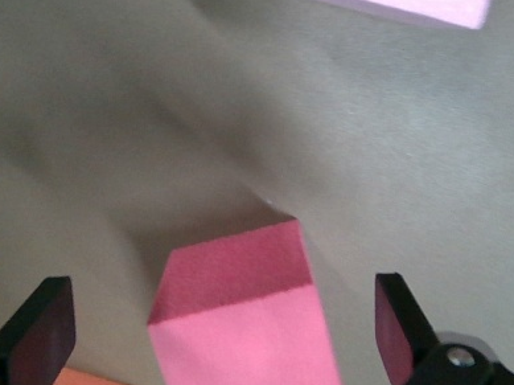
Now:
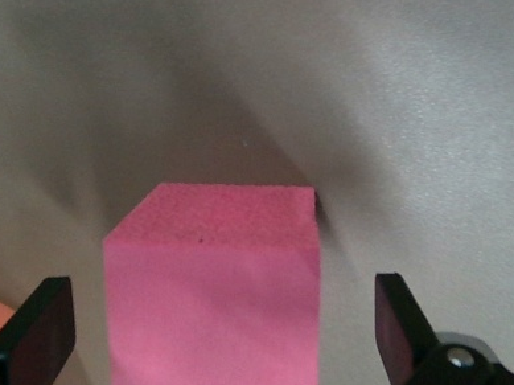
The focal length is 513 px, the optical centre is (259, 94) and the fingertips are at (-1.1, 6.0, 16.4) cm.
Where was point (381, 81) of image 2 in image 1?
[371, 131]
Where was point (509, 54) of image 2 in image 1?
[473, 94]
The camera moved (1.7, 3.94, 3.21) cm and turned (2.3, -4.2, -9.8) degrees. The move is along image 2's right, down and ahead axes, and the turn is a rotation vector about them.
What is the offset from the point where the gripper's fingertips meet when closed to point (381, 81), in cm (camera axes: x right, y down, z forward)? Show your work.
Same point in image 1: (371, 131)
Lens distortion: small
With the camera's turn undone = (371, 131) rotated by (-2.3, 4.2, 9.8) degrees = (402, 175)
Shift in y = 175 − 81 = 94 px
Pixels from centre = 175 − 94 = 81 px
Depth = (focal length × move down − pixels from centre × move ahead) ÷ shift = (513 × 3.94 − 81 × 3.21) ÷ 94 = (2021.22 − 260.01) ÷ 94 = 1761.21 ÷ 94 = 18.7 cm
Right of the camera = (x − centre x) × depth ÷ focal length = (381 − 259) × 18.7 ÷ 513 = 4.4 cm
Down from the camera = (y − centre y) × depth ÷ focal length = (81 − 94) × 18.7 ÷ 513 = -0.5 cm
From the fingertips = (right, down, depth) − fingertips = (4.4, -0.5, 18.7) − (-1.1, 6.0, 16.4) = (5.5, -6.5, 2.3) cm
Is that point where the fingertips would close? no
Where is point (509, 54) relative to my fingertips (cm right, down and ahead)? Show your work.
Same point in image 1: (473, 94)
Lens distortion: small
With the camera's turn undone = (473, 94) rotated by (-2.3, 4.2, 9.8) degrees = (514, 156)
Shift in y = 156 − 54 = 102 px
Pixels from centre = 156 − 94 = 62 px
Depth = (focal length × move down − pixels from centre × move ahead) ÷ shift = (513 × 3.94 − 62 × 3.21) ÷ 102 = (2021.22 − 199.02) ÷ 102 = 1822.2 ÷ 102 = 17.9 cm
Right of the camera = (x − centre x) × depth ÷ focal length = (509 − 259) × 17.9 ÷ 513 = 8.7 cm
Down from the camera = (y − centre y) × depth ÷ focal length = (54 − 94) × 17.9 ÷ 513 = -1.4 cm
From the fingertips = (right, down, depth) − fingertips = (8.7, -1.4, 17.9) − (-1.1, 6.0, 16.4) = (9.8, -7.4, 1.5) cm
Is that point where the fingertips would close? no
